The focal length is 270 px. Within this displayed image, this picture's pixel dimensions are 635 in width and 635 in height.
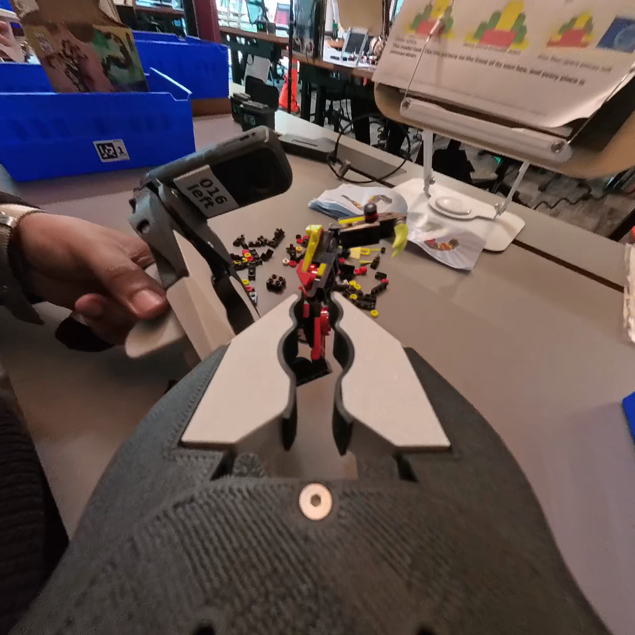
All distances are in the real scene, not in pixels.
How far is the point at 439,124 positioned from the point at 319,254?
33.3cm

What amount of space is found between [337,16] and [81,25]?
1.891 meters

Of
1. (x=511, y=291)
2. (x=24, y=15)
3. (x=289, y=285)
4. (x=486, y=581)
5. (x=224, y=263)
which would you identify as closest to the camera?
(x=486, y=581)

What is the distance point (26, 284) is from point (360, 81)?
2159 mm

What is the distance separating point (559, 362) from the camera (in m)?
0.273

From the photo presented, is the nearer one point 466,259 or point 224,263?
point 224,263

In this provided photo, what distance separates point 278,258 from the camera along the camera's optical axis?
1.115 ft

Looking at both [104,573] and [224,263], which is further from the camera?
[224,263]

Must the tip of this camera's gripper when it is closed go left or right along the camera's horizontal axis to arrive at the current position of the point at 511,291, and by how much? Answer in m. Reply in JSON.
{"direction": "right", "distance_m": 0.249}

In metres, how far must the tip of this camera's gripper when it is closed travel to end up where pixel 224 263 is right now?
0.091

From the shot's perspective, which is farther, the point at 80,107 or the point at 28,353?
the point at 80,107

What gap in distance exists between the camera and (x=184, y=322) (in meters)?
0.131

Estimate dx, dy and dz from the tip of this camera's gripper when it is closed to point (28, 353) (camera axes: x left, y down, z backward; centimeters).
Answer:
(23.8, 4.4, -6.6)

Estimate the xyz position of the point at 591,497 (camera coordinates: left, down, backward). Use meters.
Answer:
(-0.196, 0.129, -0.190)

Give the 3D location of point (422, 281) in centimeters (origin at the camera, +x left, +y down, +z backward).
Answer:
(-13.3, -4.6, -33.8)

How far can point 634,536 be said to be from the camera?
0.177 m

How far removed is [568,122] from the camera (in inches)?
11.23

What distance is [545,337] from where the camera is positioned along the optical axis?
295mm

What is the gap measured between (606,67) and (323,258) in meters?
0.373

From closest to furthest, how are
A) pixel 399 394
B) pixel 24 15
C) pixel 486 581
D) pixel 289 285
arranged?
pixel 486 581, pixel 399 394, pixel 289 285, pixel 24 15

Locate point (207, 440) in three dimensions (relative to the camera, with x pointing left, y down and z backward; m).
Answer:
(0.026, 0.030, -0.064)

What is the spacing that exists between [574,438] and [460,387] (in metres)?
0.093

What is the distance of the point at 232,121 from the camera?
69.6cm

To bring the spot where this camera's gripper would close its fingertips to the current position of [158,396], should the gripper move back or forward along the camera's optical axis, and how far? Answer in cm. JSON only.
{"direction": "forward", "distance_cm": 5.4}

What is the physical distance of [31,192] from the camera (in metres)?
0.377

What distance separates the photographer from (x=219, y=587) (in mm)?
40

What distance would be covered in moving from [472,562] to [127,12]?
1246mm
